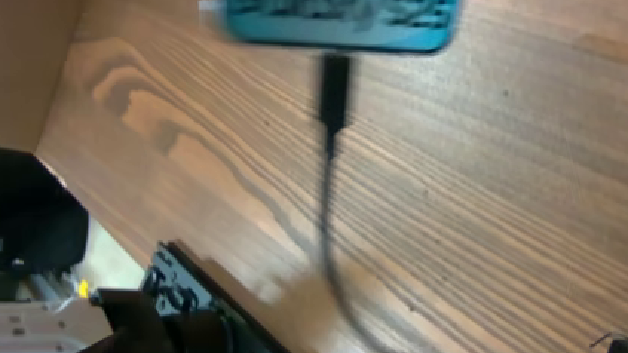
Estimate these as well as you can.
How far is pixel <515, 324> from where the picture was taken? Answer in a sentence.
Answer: The range from the camera to pixel <515, 324> is 339 mm.
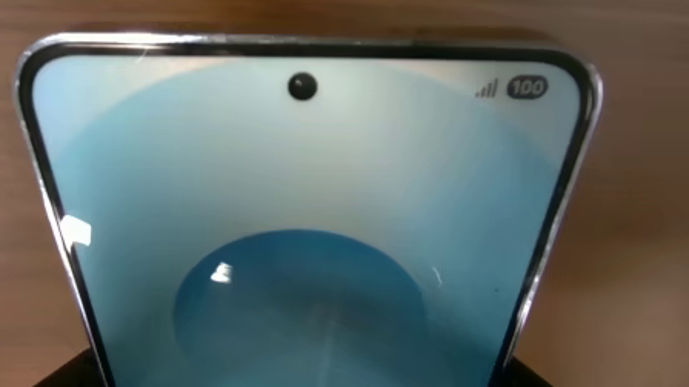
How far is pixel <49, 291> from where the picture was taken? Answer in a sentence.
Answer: The range from the camera to pixel <49, 291> is 142 mm.
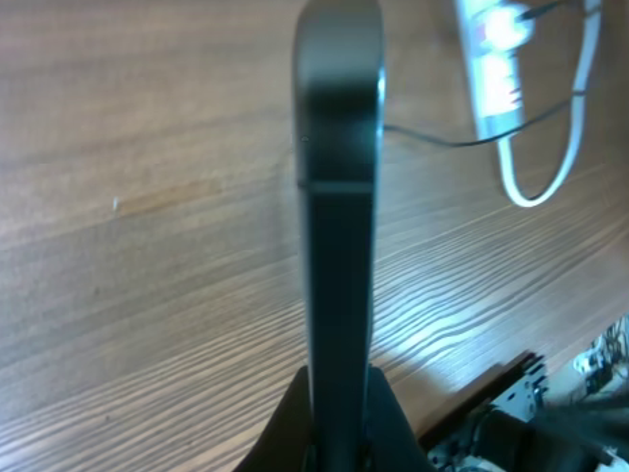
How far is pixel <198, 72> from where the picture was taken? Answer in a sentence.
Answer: The range from the camera to pixel <198, 72> is 372 mm.
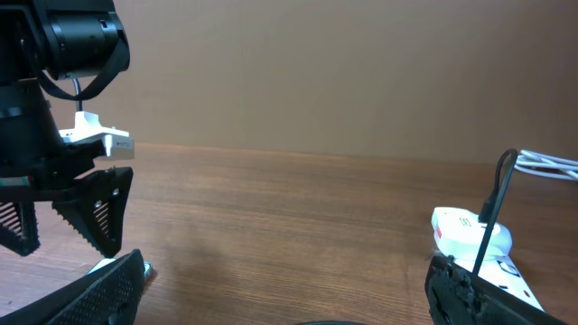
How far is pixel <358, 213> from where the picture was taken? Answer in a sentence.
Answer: The range from the camera to pixel <358, 213> is 439 mm.
